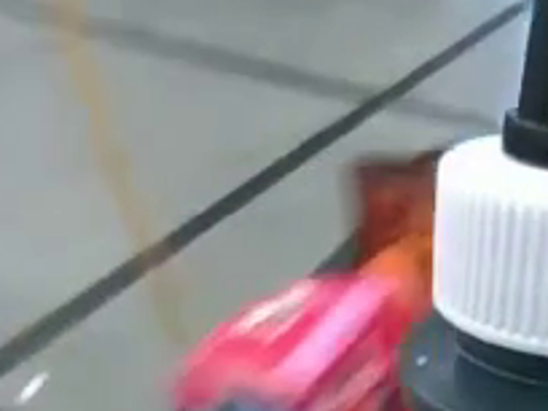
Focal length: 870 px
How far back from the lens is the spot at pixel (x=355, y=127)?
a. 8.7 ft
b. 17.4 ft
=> a. 8.7 ft
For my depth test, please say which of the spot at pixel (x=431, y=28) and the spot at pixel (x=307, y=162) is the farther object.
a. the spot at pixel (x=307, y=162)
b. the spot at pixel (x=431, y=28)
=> b. the spot at pixel (x=431, y=28)
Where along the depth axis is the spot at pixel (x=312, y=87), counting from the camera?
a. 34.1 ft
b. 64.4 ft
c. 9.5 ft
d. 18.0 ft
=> c. 9.5 ft
